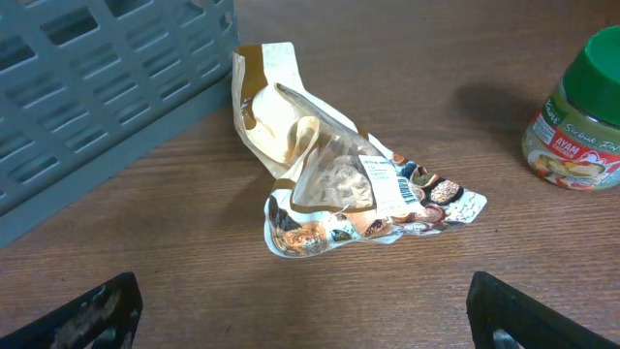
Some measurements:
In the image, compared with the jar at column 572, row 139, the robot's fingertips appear lower.
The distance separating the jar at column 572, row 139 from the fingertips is 20 centimeters.
